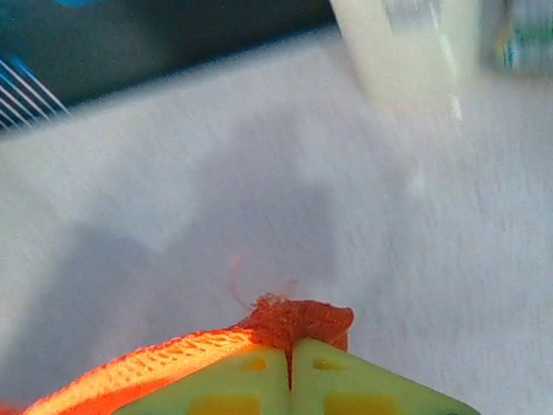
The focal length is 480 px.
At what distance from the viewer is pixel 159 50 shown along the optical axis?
60.6 centimetres

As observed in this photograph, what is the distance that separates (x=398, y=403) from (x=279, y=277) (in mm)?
376

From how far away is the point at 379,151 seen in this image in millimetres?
465

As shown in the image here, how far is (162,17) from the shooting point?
56.5cm

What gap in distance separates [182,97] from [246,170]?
16.2 centimetres

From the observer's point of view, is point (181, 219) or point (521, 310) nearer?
point (521, 310)

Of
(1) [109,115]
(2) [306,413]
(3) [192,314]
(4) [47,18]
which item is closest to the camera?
(2) [306,413]

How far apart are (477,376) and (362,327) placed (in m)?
0.092

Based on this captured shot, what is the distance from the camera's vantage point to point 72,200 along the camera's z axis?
1.931 ft

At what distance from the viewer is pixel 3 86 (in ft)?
2.143

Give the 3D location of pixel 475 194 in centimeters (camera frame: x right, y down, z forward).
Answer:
(17.3, -1.2, 41.2)

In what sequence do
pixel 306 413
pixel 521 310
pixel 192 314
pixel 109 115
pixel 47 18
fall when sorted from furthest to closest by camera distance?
pixel 109 115, pixel 47 18, pixel 192 314, pixel 521 310, pixel 306 413

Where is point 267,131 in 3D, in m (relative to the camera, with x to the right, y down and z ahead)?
(-0.010, -0.084, 0.529)

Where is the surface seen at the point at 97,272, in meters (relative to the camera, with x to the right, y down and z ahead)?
(-0.193, 0.070, 0.522)

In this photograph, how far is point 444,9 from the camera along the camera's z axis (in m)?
0.378

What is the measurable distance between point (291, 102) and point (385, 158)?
137 millimetres

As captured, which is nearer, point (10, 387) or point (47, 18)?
point (10, 387)

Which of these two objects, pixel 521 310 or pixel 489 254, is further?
pixel 489 254

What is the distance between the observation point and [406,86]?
1.490ft

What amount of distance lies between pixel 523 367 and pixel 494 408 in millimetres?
35

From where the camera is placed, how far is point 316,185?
0.474 meters

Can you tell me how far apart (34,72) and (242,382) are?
67.5 cm

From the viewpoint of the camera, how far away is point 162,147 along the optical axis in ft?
1.894
